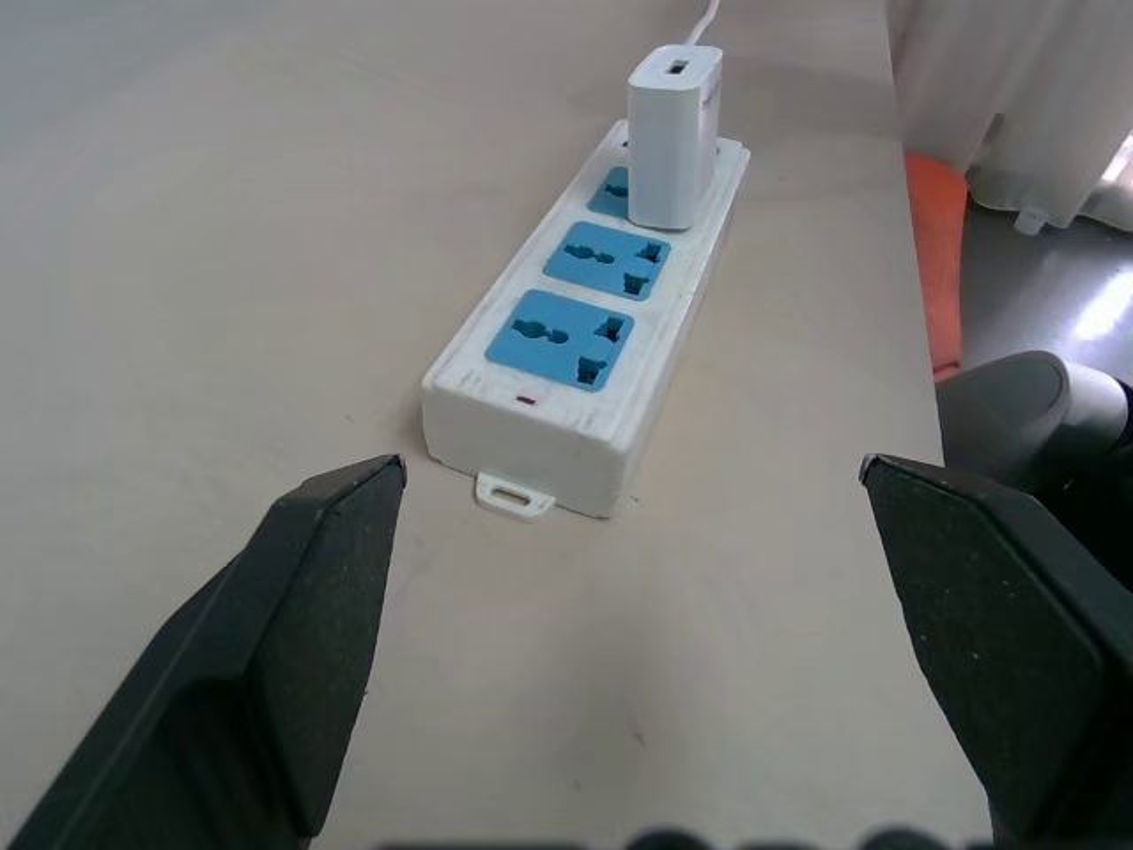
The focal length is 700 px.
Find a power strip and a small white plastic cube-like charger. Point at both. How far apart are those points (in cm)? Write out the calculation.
Power strip: pixel (544, 394), depth ~ 17.5 cm
Small white plastic cube-like charger: pixel (675, 87), depth ~ 19.5 cm
Difference in the image plane ~ 9.5 cm
Depth difference = 19.5 - 17.5 = 2.0 cm
Straight-line distance = sqrt(difference in the image plane**2 + depth difference**2) = sqrt(9.5**2 + 2.0**2) = 9.7 cm
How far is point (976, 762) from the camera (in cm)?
7.5
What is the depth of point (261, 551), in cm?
6.9
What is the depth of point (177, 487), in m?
0.18
